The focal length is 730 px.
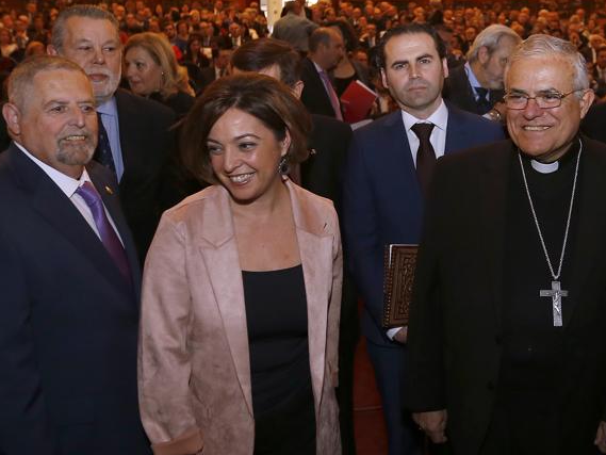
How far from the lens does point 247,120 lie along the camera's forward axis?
2093 millimetres

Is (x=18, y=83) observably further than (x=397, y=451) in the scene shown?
No

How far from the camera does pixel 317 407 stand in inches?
86.7

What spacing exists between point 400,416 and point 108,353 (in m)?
1.25

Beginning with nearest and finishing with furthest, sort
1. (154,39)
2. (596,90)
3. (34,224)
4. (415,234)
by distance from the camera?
(34,224)
(415,234)
(154,39)
(596,90)

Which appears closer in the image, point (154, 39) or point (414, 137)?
point (414, 137)

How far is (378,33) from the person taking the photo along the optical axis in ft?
52.1

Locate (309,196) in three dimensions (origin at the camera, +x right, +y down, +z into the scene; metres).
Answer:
(0.02, -0.10, 2.33)

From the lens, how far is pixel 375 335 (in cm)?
292

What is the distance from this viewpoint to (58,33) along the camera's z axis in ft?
10.7

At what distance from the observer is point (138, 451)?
87.5 inches

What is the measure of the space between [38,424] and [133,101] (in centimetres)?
179

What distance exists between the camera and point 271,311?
2128mm

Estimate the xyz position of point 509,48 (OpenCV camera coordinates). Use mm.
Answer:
(1295, -1119, 4511)

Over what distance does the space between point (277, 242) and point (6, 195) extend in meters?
0.77

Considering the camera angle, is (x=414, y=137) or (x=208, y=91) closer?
(x=208, y=91)

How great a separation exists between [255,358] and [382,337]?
34.4 inches

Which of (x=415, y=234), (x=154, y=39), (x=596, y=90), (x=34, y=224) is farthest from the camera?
(x=596, y=90)

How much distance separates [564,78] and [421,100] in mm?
797

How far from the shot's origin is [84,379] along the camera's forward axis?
2.11 meters

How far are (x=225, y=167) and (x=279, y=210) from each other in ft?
0.80

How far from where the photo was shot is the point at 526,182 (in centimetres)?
228

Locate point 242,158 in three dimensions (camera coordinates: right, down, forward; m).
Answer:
(-0.17, -0.20, 2.10)
